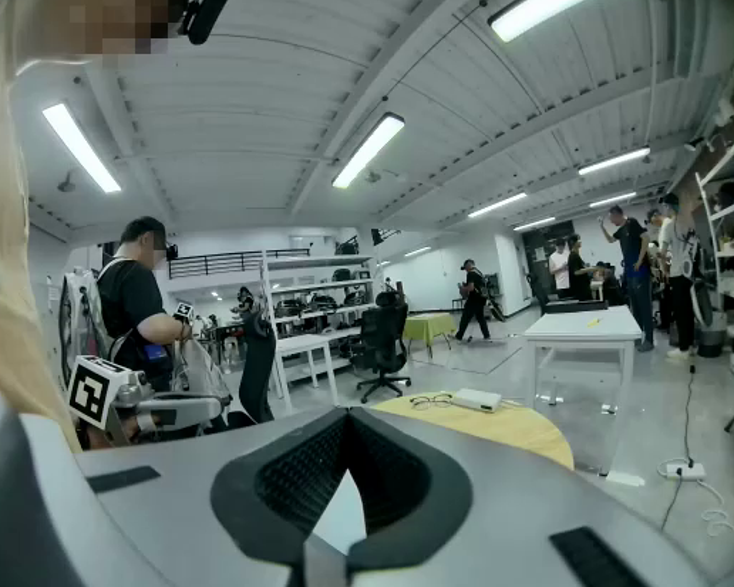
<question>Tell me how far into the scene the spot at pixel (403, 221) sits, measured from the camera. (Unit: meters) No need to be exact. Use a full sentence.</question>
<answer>The spot at pixel (403, 221) appears at a camera distance of 4.8m.</answer>
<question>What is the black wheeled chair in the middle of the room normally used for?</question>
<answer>It is normally used for sitting on, such as while working at a desk.</answer>
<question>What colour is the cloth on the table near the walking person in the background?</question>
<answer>Yellow-green</answer>
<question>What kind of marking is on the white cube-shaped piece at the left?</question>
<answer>A black and white square code marker</answer>
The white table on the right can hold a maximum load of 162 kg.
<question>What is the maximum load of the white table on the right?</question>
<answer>162 kg</answer>
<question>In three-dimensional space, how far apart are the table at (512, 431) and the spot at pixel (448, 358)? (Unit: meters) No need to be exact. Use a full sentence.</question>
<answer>Measured in 3D, the distance from the table at (512, 431) to the spot at pixel (448, 358) is 3.0m.</answer>
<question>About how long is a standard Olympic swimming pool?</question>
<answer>50 metres</answer>
